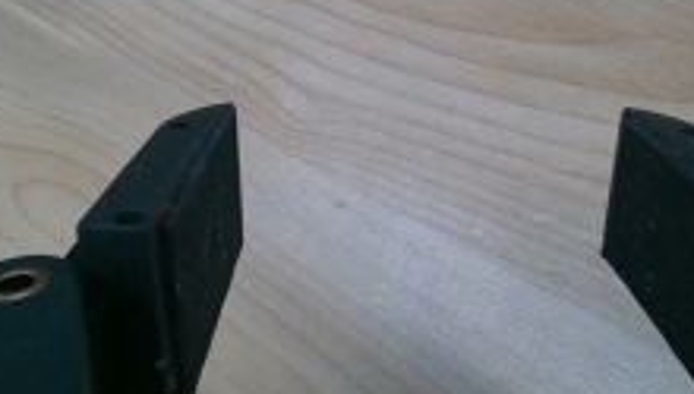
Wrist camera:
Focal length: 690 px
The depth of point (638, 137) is 0.091 m.
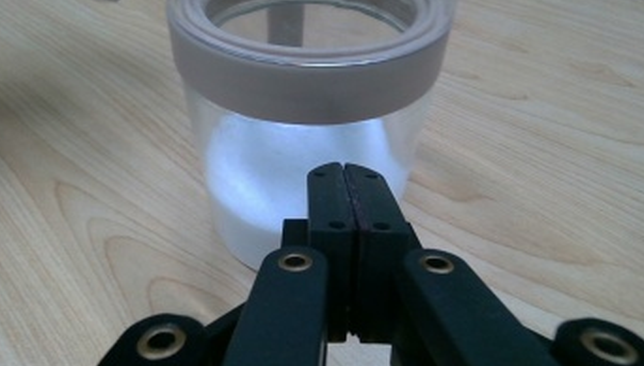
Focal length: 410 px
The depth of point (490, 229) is 0.179 m.
